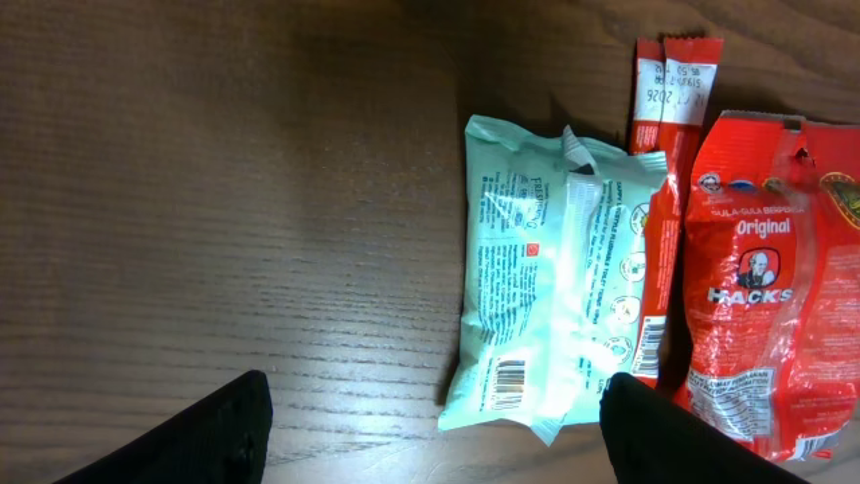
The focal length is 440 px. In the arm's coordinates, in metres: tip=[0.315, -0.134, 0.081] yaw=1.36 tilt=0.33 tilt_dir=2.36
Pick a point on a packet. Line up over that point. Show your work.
Packet: pixel (771, 257)
Going straight down, the gripper lands at: (391, 285)
Offset right in the image ~ 0.146 m
Offset up in the image ~ 0.015 m
Image right, in the arm's axes = (cos(yaw), sin(yaw)) = (cos(1.36), sin(1.36)) = (0.209, 0.978)
Image up, in the arm's axes = (-sin(yaw), cos(yaw)) = (-0.978, 0.209)
Move = offset right * image right + offset up * image up = 0.146 * (0.209, 0.978) + 0.015 * (-0.978, 0.209) = (0.016, 0.146) m
Target = tip + move = (0.315, -0.134) + (0.016, 0.146) = (0.331, 0.012) m
Length of the move = sqrt(0.016**2 + 0.146**2) = 0.147 m
Lined up to begin with (within 0.02 m)? 0.147 >= 0.02, so no
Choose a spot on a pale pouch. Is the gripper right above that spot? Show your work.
Pale pouch: pixel (532, 199)
Going straight down, the gripper lands at: (391, 285)
Offset right in the image ~ 0.050 m
Offset up in the image ~ 0.037 m
Image right, in the arm's axes = (cos(yaw), sin(yaw)) = (cos(1.36), sin(1.36)) = (0.209, 0.978)
Image up, in the arm's axes = (-sin(yaw), cos(yaw)) = (-0.978, 0.209)
Move = offset right * image right + offset up * image up = 0.050 * (0.209, 0.978) + 0.037 * (-0.978, 0.209) = (-0.026, 0.057) m
Target = tip + move = (0.315, -0.134) + (-0.026, 0.057) = (0.289, -0.077) m
Length of the move = sqrt((-0.026)**2 + 0.057**2) = 0.063 m
Lined up (within 0.02 m)? 0.063 >= 0.02, so no
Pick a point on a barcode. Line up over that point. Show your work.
Barcode: pixel (508, 377)
Going straight down, the gripper lands at: (391, 285)
Offset right in the image ~ 0.047 m
Offset up in the image ~ -0.036 m
Image right, in the arm's axes = (cos(yaw), sin(yaw)) = (cos(1.36), sin(1.36)) = (0.209, 0.978)
Image up, in the arm's axes = (-sin(yaw), cos(yaw)) = (-0.978, 0.209)
Move = offset right * image right + offset up * image up = 0.047 * (0.209, 0.978) + (-0.036) * (-0.978, 0.209) = (0.045, 0.038) m
Target = tip + move = (0.315, -0.134) + (0.045, 0.038) = (0.360, -0.096) m
Length of the move = sqrt(0.045**2 + 0.038**2) = 0.059 m
Lined up to begin with (within 0.02 m)? 0.059 >= 0.02, so no
